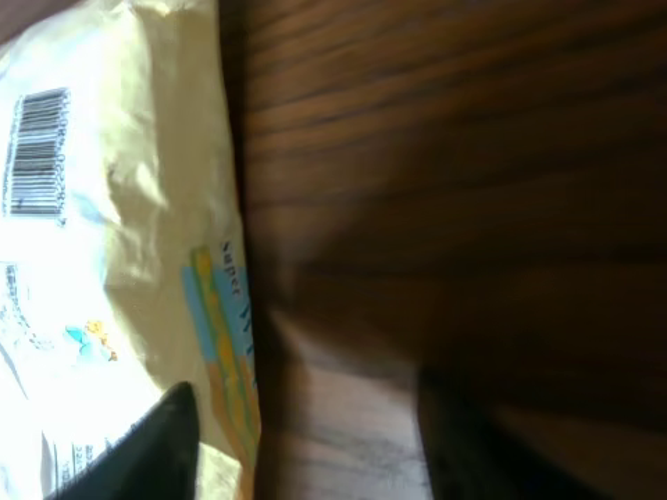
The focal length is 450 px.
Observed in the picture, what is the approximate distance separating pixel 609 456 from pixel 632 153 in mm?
52

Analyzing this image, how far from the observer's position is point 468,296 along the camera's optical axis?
3.55 inches

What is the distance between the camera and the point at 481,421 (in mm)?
72

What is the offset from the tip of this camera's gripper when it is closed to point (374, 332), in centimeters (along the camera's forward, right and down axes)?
(0.7, 1.7, -1.6)

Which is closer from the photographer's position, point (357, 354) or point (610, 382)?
point (610, 382)

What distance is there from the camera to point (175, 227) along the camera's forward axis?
0.091 m

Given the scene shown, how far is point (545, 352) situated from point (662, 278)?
2.2 cm

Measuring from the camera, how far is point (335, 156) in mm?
100

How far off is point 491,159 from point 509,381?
4.2 cm

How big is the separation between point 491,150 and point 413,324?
3.8 cm

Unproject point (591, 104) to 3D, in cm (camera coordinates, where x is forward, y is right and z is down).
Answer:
(7.6, 4.2, -2.4)

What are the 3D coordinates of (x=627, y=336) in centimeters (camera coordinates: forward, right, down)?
(7.9, 4.8, 1.4)

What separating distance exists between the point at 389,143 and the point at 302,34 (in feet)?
0.107

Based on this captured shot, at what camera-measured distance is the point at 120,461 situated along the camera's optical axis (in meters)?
0.061

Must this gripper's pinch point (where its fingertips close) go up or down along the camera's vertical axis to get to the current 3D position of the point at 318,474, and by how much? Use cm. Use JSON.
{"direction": "down", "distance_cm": 2.3}

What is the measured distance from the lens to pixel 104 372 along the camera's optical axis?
3.60 inches

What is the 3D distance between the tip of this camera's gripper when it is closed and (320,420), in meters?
0.020

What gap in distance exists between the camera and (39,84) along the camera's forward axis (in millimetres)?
93

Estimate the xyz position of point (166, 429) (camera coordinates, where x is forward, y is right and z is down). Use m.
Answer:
(0.072, -0.028, 0.030)

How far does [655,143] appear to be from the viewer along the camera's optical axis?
73mm

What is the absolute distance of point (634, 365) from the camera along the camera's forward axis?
0.259ft

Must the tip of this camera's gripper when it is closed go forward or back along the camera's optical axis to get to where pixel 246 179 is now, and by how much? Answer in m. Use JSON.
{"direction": "forward", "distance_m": 0.018}

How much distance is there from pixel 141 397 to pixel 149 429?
2.3 cm
